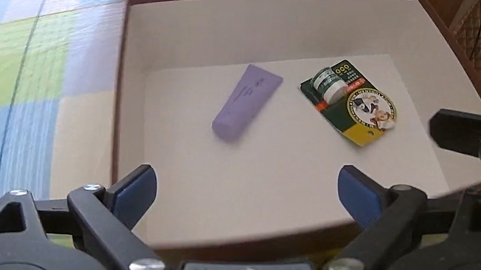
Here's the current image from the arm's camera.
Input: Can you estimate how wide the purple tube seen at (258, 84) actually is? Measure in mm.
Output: 36
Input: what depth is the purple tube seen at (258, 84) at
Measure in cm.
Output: 39
